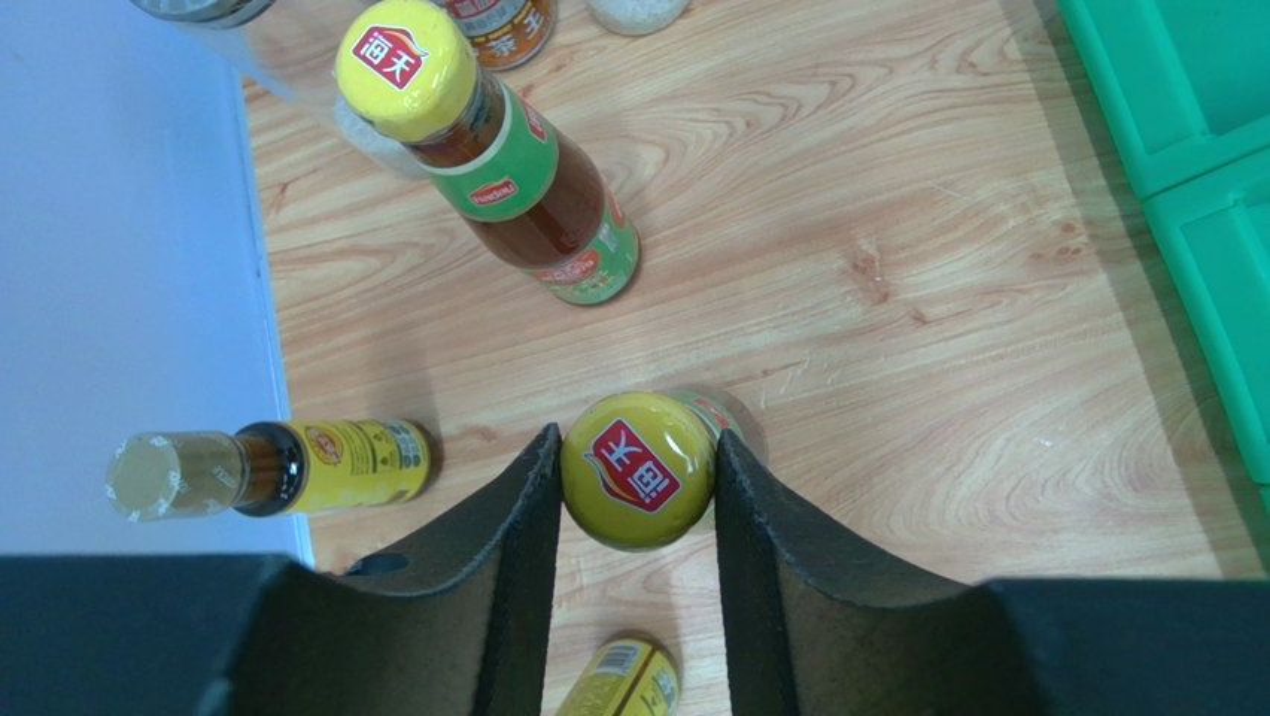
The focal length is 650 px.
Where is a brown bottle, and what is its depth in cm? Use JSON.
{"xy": [517, 179], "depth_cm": 19.7}
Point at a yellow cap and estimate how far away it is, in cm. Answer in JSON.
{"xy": [637, 458], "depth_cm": 12.9}
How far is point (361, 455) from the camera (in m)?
0.278
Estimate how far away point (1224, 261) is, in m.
0.246
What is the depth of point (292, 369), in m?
0.366
